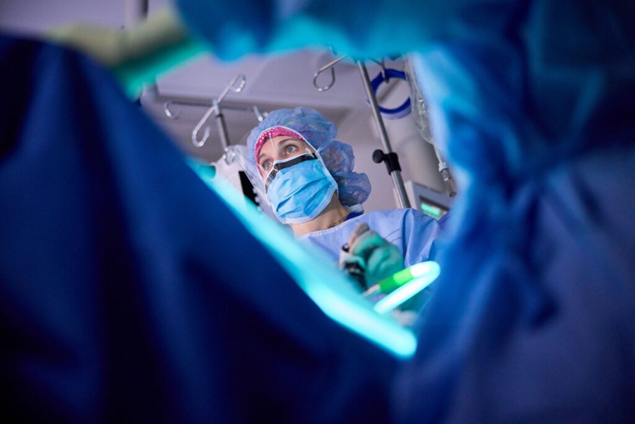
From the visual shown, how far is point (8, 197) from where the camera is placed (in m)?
0.44

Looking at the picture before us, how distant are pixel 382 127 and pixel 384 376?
1986mm

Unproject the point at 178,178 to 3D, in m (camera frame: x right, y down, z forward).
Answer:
(-0.13, -0.03, 0.50)

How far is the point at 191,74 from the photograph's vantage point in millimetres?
3035

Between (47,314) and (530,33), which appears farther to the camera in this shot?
(530,33)

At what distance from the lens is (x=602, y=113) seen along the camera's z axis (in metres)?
0.52

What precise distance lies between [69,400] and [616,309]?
46 cm

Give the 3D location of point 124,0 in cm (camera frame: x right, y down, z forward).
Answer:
(-87, -95, 237)

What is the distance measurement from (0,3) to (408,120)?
2127 mm

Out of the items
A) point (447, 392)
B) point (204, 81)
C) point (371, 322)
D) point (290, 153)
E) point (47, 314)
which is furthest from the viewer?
point (204, 81)

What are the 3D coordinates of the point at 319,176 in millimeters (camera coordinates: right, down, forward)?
(9, -142, 2123)

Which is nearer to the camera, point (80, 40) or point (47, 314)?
point (47, 314)

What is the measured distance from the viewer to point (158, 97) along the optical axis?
317 cm

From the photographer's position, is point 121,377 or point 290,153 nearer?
point 121,377

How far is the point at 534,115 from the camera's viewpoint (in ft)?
1.76

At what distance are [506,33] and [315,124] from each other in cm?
170

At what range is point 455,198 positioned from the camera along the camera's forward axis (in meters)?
2.39

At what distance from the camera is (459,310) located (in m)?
0.54

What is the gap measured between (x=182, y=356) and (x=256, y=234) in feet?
0.57

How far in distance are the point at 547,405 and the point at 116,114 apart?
1.51 ft

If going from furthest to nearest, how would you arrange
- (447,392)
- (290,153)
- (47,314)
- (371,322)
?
(290,153) → (371,322) → (447,392) → (47,314)

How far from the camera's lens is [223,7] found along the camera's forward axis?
19.4 inches

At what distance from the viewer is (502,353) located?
48 centimetres
